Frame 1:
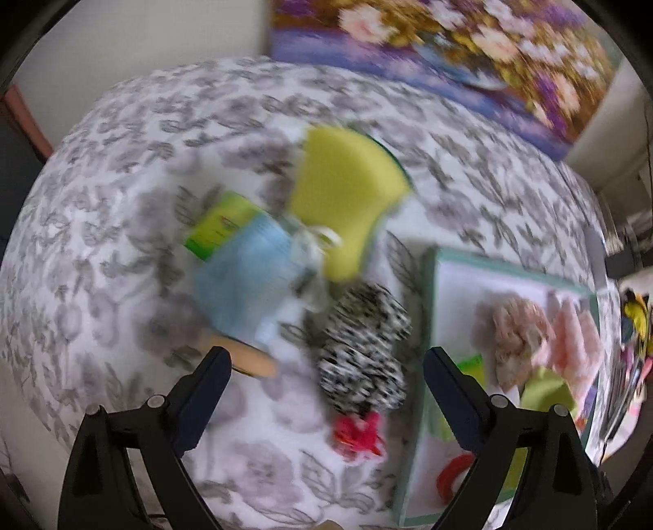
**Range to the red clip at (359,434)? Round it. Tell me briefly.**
The camera is 14 cm from the red clip at (359,434).

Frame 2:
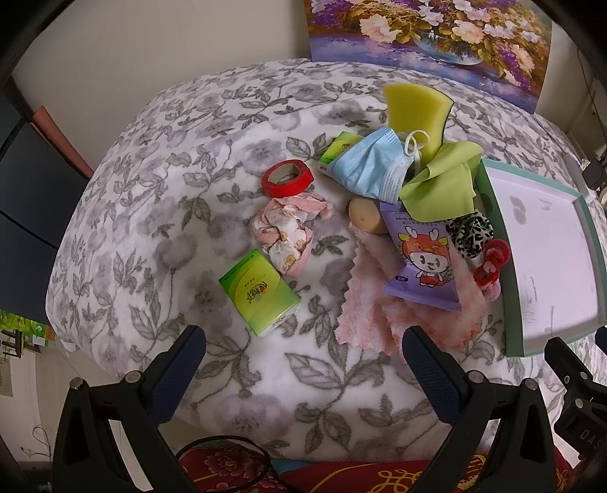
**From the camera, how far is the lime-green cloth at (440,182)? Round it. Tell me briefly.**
Maybe 18 cm.

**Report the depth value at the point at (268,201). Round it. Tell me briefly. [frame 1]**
About 22 cm from the camera.

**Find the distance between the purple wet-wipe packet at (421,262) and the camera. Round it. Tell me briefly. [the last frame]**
Estimated at 15 cm.

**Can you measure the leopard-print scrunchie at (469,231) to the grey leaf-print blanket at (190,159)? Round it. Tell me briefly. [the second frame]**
Approximately 36 cm.

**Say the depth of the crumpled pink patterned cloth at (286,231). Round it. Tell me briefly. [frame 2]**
I'd estimate 19 cm.

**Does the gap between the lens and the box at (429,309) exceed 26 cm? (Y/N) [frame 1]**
N

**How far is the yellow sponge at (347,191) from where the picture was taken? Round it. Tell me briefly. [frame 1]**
I'd say 13 cm.

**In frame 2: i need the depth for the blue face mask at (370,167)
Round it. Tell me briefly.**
Roughly 19 cm.

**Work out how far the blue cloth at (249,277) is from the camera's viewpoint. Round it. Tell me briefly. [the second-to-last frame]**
It's about 15 cm away.

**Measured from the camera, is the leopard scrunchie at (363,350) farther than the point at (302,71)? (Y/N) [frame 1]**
N

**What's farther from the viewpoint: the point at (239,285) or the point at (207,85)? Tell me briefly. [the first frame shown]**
The point at (207,85) is further.

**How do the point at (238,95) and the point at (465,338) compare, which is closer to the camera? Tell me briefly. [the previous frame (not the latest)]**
The point at (465,338) is in front.

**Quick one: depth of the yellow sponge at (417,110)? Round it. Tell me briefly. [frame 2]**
Roughly 18 cm from the viewpoint.

